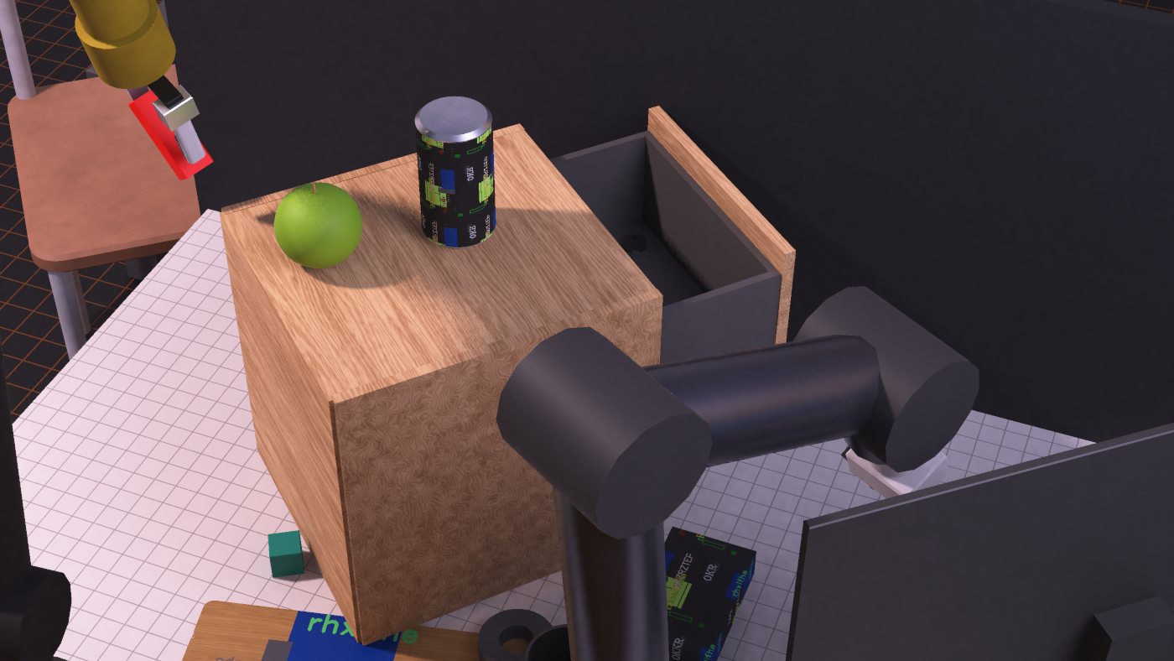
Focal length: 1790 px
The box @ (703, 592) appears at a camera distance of 1.64 meters.
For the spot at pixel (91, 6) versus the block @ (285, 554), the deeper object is the block @ (285, 554).
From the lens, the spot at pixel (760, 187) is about 1.80 meters away.
